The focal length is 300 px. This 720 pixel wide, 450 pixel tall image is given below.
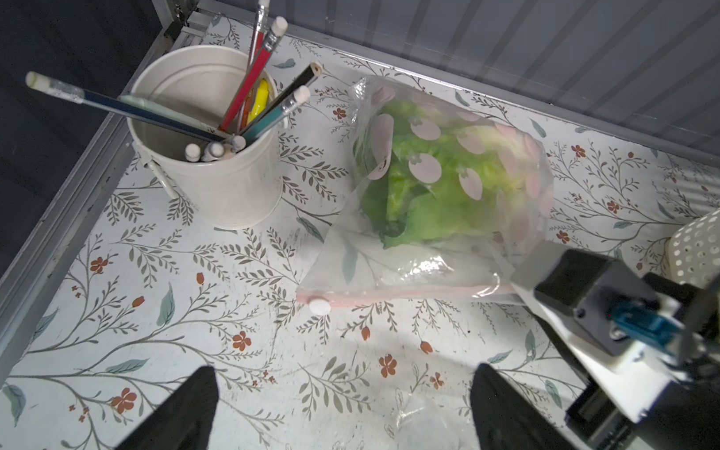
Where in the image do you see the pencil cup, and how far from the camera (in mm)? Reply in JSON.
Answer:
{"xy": [221, 190], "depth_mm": 209}

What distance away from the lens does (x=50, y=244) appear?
246 millimetres

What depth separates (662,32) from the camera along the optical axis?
0.34 m

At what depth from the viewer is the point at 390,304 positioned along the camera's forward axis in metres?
0.29

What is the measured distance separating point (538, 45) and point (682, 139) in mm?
281

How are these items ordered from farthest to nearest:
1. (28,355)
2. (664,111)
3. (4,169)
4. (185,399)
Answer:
1. (664,111)
2. (4,169)
3. (28,355)
4. (185,399)

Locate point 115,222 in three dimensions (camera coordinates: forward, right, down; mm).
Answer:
(258, -223, -2)

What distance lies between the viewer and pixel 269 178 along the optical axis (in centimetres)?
23.9

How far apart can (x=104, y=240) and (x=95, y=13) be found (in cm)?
22.9

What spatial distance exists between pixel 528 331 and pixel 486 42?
326 mm

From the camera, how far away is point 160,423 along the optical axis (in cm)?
6.9

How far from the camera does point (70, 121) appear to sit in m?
0.29

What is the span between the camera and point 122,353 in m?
0.23

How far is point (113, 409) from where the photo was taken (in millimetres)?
218

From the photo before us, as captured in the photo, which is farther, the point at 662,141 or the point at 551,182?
the point at 662,141

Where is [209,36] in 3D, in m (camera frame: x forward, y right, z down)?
(0.345, -0.185, -0.216)

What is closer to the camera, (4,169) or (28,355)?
(28,355)

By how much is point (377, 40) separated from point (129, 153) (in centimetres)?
33.0

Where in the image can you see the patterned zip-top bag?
(400, 263)

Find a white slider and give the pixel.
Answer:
[318, 305]
